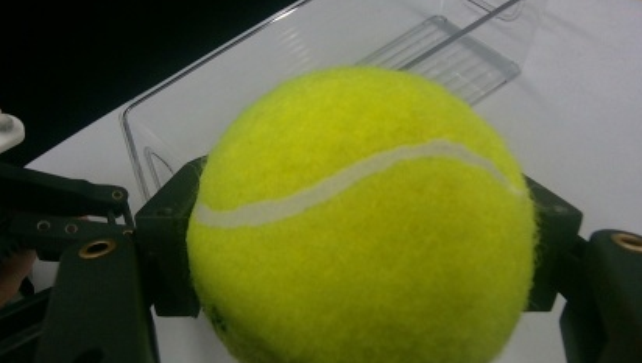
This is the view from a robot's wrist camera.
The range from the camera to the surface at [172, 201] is 3.0 in.
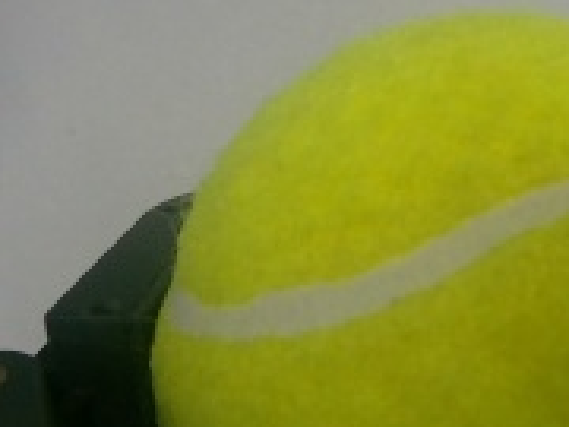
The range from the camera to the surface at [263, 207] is 2.5 in.
